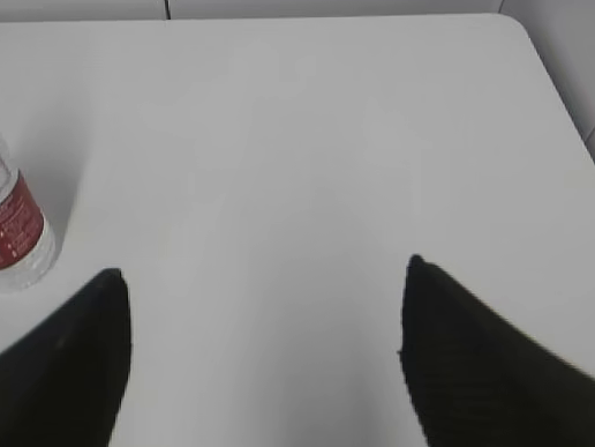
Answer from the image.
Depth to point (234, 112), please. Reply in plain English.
51.6 cm from the camera.
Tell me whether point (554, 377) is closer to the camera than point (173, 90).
yes
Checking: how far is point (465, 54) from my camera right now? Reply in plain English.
About 57.5 cm from the camera.
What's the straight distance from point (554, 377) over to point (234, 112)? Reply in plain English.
46.1 cm
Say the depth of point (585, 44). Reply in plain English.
Close to 53.1 cm.
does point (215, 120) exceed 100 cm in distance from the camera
no
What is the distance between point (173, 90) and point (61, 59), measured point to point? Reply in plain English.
12.5 cm or so.
